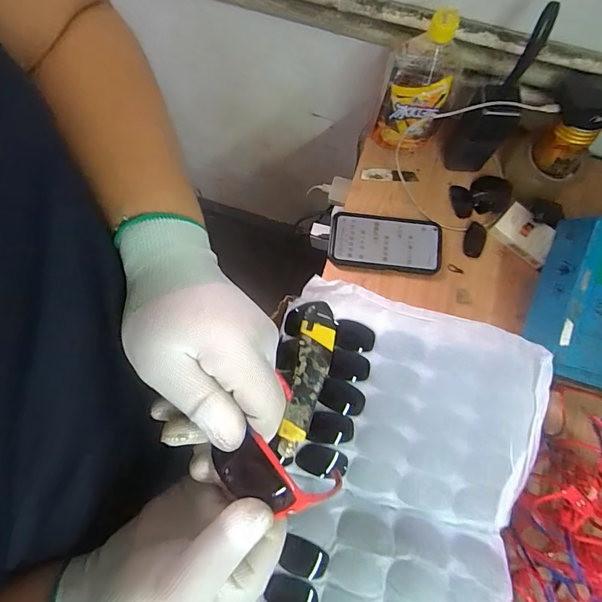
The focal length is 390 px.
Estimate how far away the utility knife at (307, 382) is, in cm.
41.8
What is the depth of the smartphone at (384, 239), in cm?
57.8
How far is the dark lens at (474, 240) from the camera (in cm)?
58.0
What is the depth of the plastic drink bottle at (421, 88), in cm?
53.1
